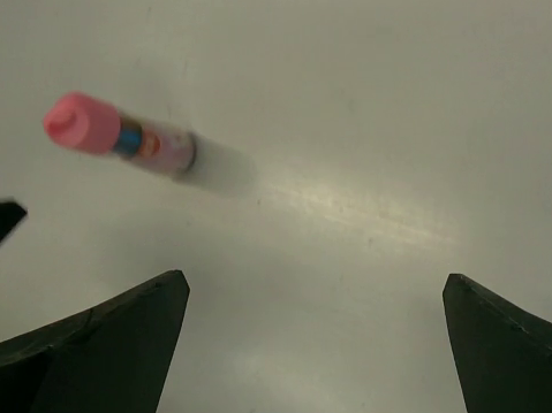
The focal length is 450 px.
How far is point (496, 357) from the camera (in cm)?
10.2
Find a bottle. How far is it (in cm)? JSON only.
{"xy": [81, 123], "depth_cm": 31.5}
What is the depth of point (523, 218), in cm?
32.0
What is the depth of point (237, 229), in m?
0.41
